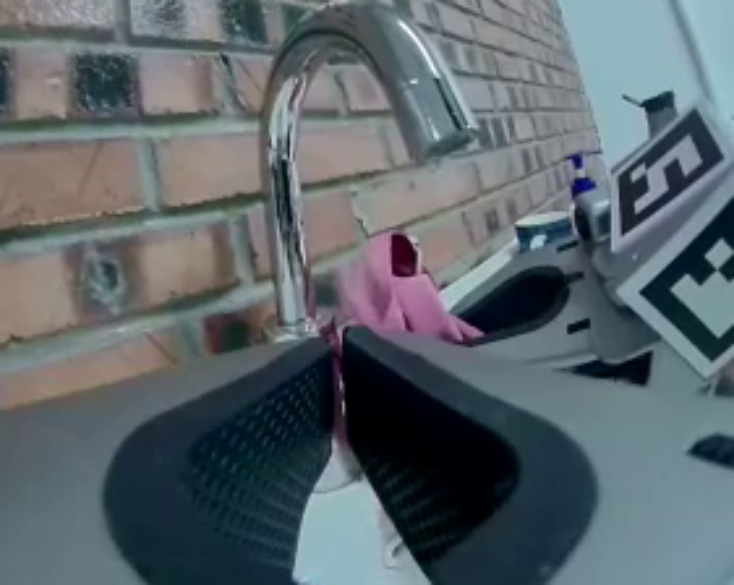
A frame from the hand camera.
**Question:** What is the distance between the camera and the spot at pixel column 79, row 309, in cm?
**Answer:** 20.5cm

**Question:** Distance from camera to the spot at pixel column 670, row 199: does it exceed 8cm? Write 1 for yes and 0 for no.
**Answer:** 1

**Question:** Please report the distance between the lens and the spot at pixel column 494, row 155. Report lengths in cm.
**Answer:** 58.3cm

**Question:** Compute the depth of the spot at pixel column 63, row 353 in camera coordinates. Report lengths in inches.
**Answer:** 7.9in

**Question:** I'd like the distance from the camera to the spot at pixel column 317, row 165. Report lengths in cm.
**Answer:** 32.7cm

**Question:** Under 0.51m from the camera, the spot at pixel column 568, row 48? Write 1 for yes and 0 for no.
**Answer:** 0

